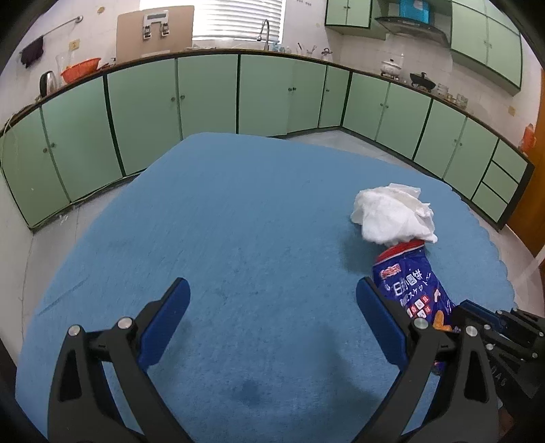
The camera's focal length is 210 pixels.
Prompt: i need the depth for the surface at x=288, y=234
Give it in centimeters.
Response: Looks like 20 centimeters.

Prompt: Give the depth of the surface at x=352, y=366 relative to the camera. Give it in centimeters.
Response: 11 centimeters, roughly.

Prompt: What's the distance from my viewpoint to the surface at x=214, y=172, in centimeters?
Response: 28 centimeters, roughly.

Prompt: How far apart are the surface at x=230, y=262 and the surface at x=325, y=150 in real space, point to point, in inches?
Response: The distance is about 11 inches.

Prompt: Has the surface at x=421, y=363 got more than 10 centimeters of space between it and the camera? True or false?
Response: False.

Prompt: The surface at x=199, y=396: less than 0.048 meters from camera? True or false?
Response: False.

